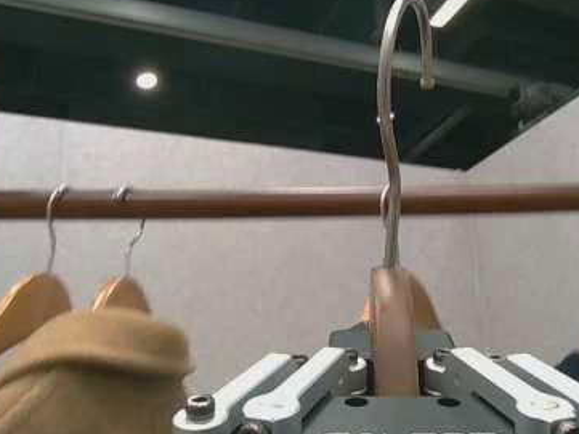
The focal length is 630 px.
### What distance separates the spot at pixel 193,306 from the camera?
about 2.082 metres

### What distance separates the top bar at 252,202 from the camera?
about 0.487 metres

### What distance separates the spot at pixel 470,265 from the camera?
about 2.430 metres

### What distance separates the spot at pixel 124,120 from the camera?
about 5.331 metres

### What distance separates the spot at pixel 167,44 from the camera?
about 4.836 metres

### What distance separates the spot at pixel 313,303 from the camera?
about 2.204 metres

